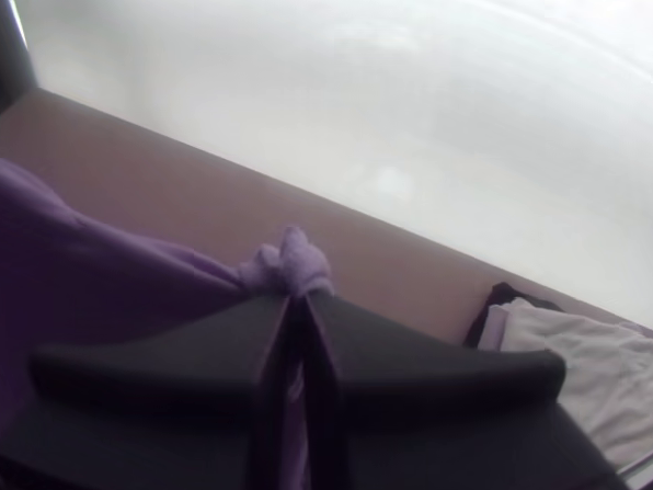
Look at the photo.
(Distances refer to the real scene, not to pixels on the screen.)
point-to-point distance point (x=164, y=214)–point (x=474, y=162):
37.6 cm
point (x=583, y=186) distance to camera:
38.1 cm
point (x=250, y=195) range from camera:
41.9 cm
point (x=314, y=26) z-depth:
38.7 cm
